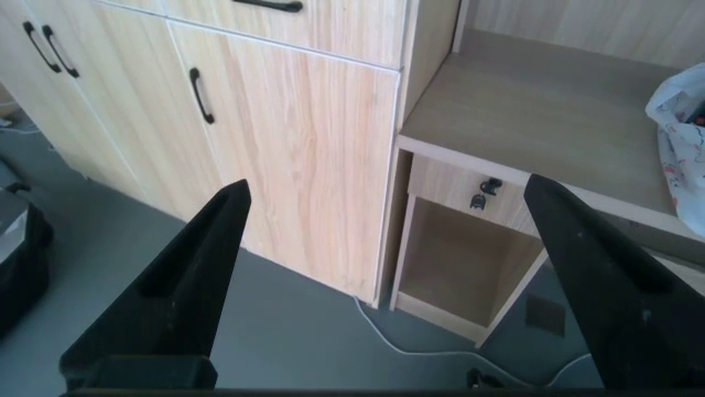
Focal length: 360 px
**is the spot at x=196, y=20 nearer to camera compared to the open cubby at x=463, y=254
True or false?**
true

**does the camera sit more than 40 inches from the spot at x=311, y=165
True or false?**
false

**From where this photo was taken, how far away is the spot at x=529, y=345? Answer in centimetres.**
104.6 centimetres

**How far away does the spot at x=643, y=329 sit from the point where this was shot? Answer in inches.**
2.9 inches

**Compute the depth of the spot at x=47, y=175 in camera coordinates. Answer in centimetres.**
156.8 centimetres

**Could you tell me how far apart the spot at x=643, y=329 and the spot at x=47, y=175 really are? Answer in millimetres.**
2064 millimetres

